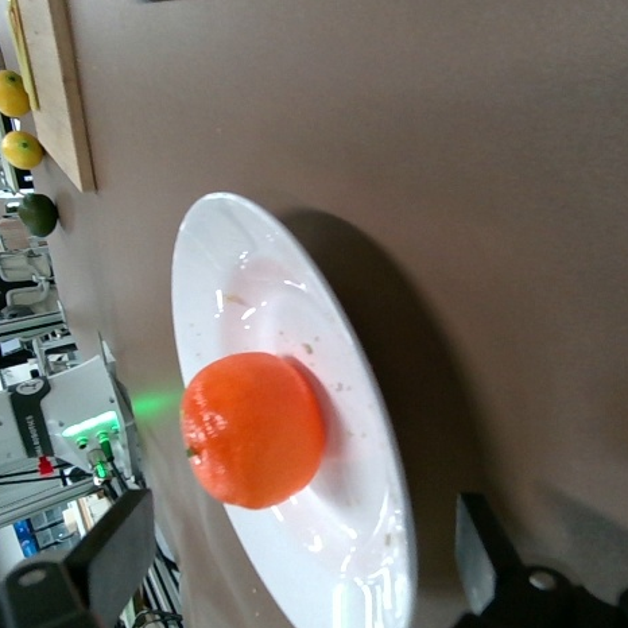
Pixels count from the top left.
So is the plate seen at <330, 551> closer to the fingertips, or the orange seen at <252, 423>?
orange

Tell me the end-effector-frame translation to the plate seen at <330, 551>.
0.2 inches to the right, 2.5 inches down, 3.0 inches forward

